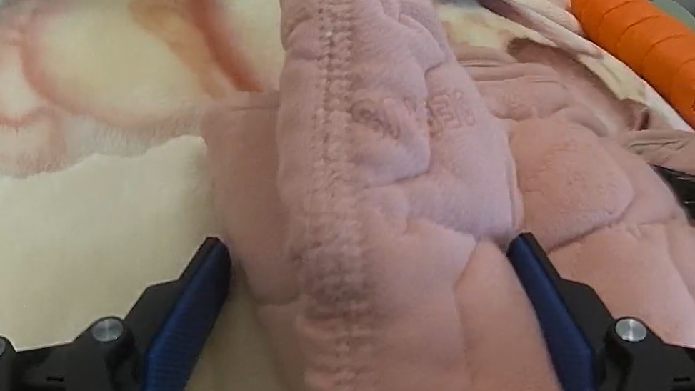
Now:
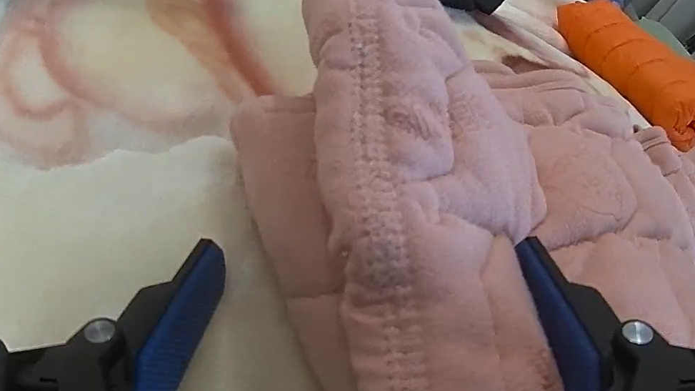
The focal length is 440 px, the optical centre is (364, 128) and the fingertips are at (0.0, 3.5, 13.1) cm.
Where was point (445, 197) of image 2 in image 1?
[416, 201]
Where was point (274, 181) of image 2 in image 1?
[243, 183]
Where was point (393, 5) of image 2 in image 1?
out of view
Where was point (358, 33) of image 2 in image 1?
[329, 21]
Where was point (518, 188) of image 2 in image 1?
[499, 188]
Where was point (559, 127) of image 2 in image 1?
[544, 121]
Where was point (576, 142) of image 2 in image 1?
[562, 135]
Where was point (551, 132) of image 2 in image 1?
[535, 127]
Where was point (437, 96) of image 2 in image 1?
[412, 89]
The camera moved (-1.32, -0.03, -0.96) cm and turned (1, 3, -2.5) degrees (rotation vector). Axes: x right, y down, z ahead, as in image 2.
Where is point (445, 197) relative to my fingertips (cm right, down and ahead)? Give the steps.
Match in image 1: (416, 201)
Lens distortion: small
Corrected for the turn = (416, 201) rotated by (-1, -3, 2.5) degrees = (390, 210)
Disparity in x = 390 - 445 = -55 px
Pixels from centre = 390 - 364 = 26 px
Depth = (focal length * move right - pixels from centre * move ahead) / disparity = (440 * (-1.32) - 26 * (-0.96)) / (-55) = (-580.8 - (-24.96)) / (-55) = -555.84 / (-55) = 10.1 cm
Right of the camera = (x - centre x) * depth / focal length = (445 - 364) * 10.1 / 440 = 1.9 cm
Down from the camera = (y - centre y) * depth / focal length = (197 - 128) * 10.1 / 440 = 1.6 cm
From the fingertips = (right, down, depth) - fingertips = (1.9, 1.6, 10.1) - (0.0, 3.5, 13.1) = (1.9, -1.9, -3.0) cm
Between the fingers? no
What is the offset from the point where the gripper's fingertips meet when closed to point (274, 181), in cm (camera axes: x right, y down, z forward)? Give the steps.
Match in image 1: (243, 183)
Lens distortion: small
Corrected for the turn = (243, 183) rotated by (-1, -3, 2.5) degrees = (215, 186)
Disparity in x = 215 - 274 = -59 px
Pixels from centre = 215 - 364 = -149 px
Depth = (focal length * move right - pixels from centre * move ahead) / disparity = (440 * (-1.32) - (-149) * (-0.96)) / (-59) = (-580.8 - 143.04) / (-59) = -723.84 / (-59) = 12.3 cm
Right of the camera = (x - centre x) * depth / focal length = (274 - 364) * 12.3 / 440 = -2.5 cm
Down from the camera = (y - centre y) * depth / focal length = (181 - 128) * 12.3 / 440 = 1.5 cm
From the fingertips = (right, down, depth) - fingertips = (-2.5, 1.5, 12.3) - (0.0, 3.5, 13.1) = (-2.5, -2.0, -0.8) cm
Between the fingers? no
